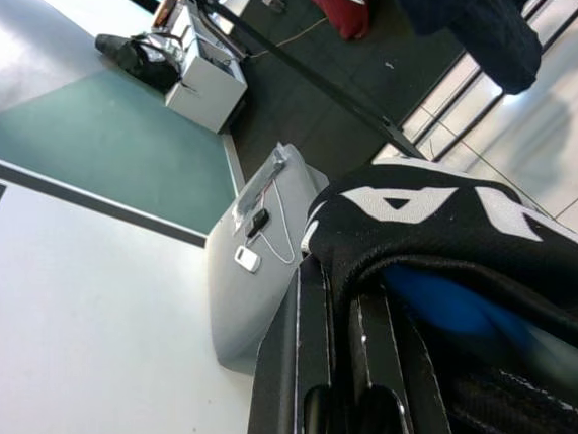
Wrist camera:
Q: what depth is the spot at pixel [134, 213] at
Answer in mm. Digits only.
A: 1405
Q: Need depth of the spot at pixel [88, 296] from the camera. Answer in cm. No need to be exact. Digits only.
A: 108
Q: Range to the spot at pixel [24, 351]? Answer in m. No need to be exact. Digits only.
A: 0.91
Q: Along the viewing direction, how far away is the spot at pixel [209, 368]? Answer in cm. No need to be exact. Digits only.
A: 112
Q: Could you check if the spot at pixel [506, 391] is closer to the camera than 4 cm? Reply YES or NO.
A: NO
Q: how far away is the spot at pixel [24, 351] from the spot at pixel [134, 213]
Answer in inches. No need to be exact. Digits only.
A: 23
